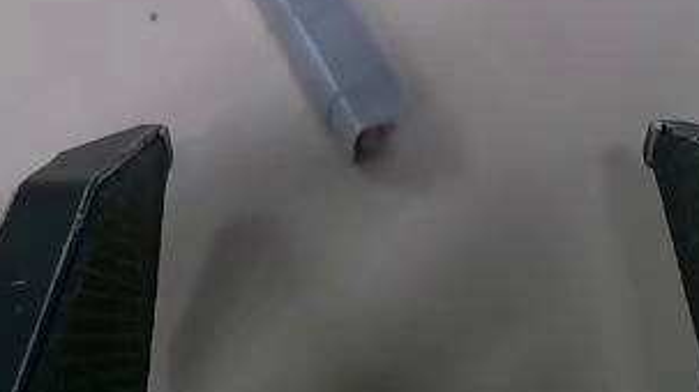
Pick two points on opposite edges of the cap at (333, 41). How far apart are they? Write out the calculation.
True span ≈ 1.2 cm
Edges: (291, 67), (365, 23)
Span in the image = sqrt((365 - 291)^2 + (67 - 23)^2) = 86 px
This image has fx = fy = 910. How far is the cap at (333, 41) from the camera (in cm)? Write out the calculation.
Depth = focal length * true span / span in the image = 910 * 1.2 / 86 = 12.7 cm
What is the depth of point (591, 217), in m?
0.12
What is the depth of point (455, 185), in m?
0.12
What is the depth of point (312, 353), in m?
0.10
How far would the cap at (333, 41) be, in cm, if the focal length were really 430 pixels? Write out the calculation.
Depth = focal length * true span / span in the image = 430 * 1.2 / 86 = 6.0 cm
